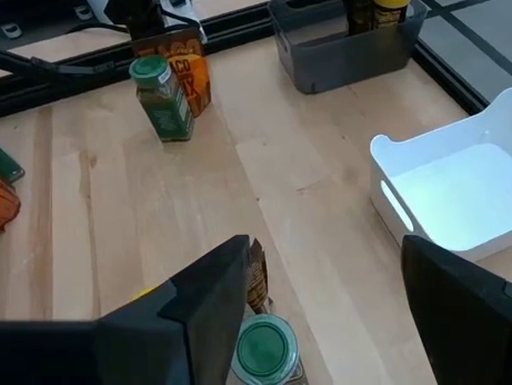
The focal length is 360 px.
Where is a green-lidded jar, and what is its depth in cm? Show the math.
Position in the image: (160, 91)
Edge pixels: (141, 57), (183, 139)
Size in pixels = √((183 − 141)² + (139 − 57)²) = 92 px
Real size ≈ 11.0 cm
Depth = focal length × real size ÷ size in pixels = 360 × 11.0 ÷ 92 = 43.0 cm
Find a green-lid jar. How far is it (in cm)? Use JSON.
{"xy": [265, 356], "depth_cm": 22.5}
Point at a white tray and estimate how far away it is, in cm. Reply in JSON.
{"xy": [481, 183], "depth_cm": 40.6}
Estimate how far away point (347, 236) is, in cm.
38.6
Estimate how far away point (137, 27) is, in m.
0.465
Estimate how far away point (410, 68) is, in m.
0.534
